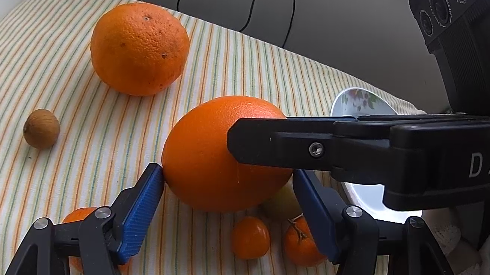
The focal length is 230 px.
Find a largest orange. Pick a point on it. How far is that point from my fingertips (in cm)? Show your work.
Where the fingertips would meet: pixel (228, 166), depth: about 13.1 cm
Largest orange: pixel (202, 174), depth: about 10.2 cm
Ahead = object depth - fingertip depth = 10.2 - 13.1 = -2.9 cm
Right of the fingertips: about -1.2 cm
Down from the fingertips: about -0.4 cm
Straight-line distance = sqrt(ahead^2 + right^2 + down^2) = sqrt((-2.9)^2 + (-1.2)^2 + (-0.4)^2) = 3.2 cm
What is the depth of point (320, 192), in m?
0.087
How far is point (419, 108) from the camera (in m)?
0.619
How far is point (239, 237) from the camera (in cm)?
12.0
